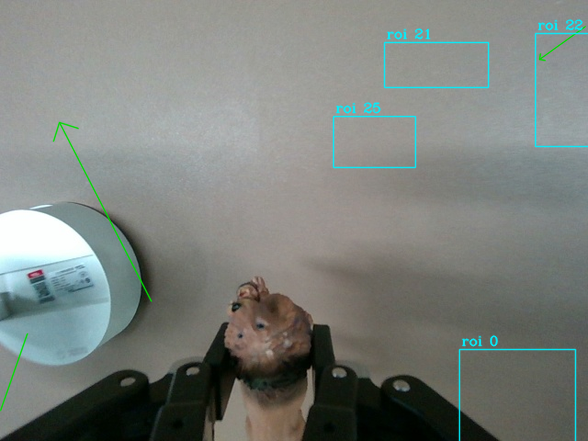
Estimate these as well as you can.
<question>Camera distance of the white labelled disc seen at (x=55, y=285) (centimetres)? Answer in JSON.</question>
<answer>{"answer_cm": 26.2}</answer>
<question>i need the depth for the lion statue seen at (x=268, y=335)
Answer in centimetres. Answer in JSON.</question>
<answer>{"answer_cm": 12.8}</answer>
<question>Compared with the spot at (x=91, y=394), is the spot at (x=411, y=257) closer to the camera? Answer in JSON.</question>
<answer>{"answer": false}</answer>
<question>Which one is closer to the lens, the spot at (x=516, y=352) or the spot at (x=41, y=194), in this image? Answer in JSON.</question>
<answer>{"answer": "spot at (x=516, y=352)"}</answer>
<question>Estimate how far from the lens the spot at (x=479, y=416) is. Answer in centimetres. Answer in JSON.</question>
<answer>{"answer_cm": 25.3}</answer>
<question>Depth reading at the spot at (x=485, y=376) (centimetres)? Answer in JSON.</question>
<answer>{"answer_cm": 24.7}</answer>
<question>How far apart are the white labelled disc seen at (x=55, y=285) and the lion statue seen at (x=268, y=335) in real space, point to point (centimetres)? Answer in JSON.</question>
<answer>{"answer_cm": 21.5}</answer>
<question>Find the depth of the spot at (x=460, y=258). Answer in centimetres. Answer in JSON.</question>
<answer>{"answer_cm": 23.4}</answer>
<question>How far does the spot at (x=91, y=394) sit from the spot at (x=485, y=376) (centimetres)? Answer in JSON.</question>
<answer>{"answer_cm": 24.6}</answer>
